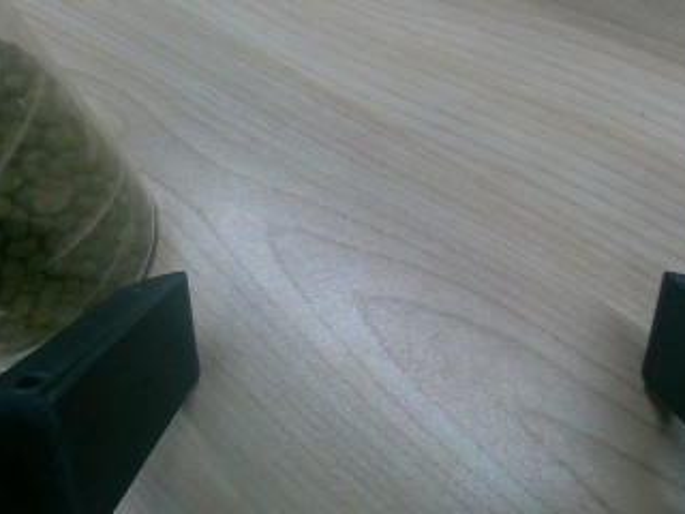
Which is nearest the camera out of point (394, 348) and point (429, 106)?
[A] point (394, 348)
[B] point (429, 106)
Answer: [A]
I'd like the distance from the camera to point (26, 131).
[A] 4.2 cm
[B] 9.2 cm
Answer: [B]
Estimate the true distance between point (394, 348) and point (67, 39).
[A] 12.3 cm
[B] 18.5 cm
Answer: [B]
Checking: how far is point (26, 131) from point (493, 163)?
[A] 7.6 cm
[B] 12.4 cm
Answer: [B]
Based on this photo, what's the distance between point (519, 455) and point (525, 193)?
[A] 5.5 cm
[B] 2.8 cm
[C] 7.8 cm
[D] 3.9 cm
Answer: [C]
